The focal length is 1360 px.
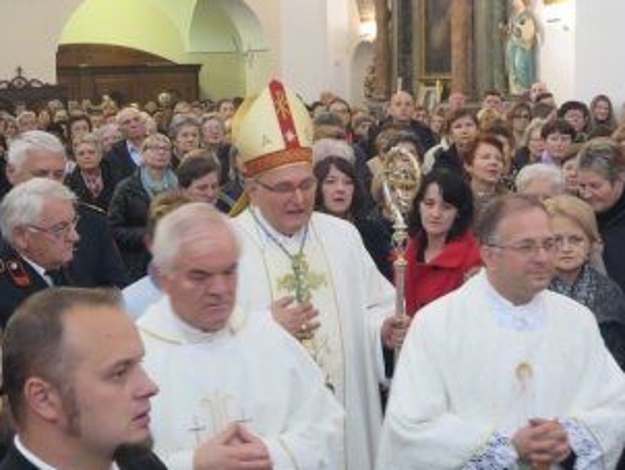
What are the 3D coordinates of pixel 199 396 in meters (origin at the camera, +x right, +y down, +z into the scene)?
(-0.30, 0.42, 3.58)

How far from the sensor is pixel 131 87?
1010 inches

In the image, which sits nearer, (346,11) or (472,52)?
(472,52)

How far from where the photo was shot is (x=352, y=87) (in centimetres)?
2277

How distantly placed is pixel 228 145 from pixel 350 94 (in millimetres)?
12257

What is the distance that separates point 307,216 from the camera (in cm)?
473

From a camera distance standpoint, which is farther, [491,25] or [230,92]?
[230,92]

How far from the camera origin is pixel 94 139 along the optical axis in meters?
9.30

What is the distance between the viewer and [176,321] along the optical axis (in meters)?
3.62

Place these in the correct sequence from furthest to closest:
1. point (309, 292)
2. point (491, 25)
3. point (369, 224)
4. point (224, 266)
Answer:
1. point (491, 25)
2. point (369, 224)
3. point (309, 292)
4. point (224, 266)

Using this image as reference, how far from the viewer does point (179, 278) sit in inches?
138

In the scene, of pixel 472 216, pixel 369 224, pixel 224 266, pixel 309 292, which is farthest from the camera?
pixel 369 224

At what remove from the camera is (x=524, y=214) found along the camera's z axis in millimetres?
3873

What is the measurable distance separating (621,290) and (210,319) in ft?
7.65

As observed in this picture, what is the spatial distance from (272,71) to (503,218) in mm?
19905

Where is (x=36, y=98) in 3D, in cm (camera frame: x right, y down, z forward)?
(-405, -201, 1999)

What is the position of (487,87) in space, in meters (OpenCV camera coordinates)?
(2.35, -1.97, 18.13)

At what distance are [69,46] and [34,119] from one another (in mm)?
13969

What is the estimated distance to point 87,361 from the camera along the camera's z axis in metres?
2.43

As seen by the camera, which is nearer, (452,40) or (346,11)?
(452,40)

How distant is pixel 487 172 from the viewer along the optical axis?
704 cm

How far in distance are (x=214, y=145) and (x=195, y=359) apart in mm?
7381

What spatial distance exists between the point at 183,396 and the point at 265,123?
143 centimetres
